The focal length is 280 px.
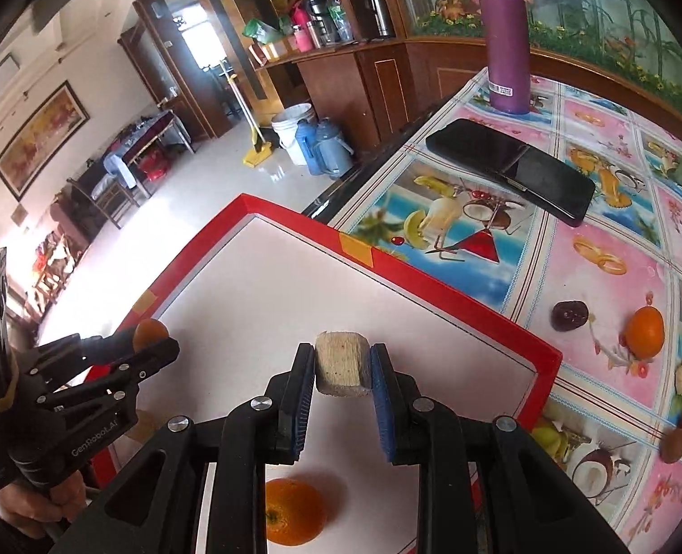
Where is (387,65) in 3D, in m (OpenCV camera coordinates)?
(0.222, -1.011, 1.026)

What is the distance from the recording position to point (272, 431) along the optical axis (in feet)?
0.22

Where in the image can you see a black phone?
[512, 170]

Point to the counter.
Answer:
[611,232]

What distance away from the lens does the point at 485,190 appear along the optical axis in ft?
0.69

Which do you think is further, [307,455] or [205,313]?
[205,313]

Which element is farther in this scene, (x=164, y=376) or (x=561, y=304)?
(x=164, y=376)

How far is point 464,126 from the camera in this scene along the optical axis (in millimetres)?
247

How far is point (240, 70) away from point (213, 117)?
63.35 inches

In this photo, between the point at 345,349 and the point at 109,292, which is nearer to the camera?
the point at 345,349

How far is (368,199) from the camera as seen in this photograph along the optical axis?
0.23 metres

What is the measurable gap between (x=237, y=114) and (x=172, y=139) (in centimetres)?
100.9

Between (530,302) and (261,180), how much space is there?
78.89 inches

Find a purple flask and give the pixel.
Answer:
(508,47)

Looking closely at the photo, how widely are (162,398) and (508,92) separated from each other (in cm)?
50.0

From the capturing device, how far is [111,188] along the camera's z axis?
2337 mm

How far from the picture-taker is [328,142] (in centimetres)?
137.8

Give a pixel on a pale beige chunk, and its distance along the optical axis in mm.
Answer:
(342, 369), 103 mm

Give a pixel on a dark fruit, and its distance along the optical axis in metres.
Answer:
(569,315), 0.118 metres

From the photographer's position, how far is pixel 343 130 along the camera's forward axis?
4.899ft

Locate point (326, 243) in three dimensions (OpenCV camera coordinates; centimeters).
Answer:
(-1.0, -2.2, 18.4)

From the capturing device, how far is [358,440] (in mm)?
118
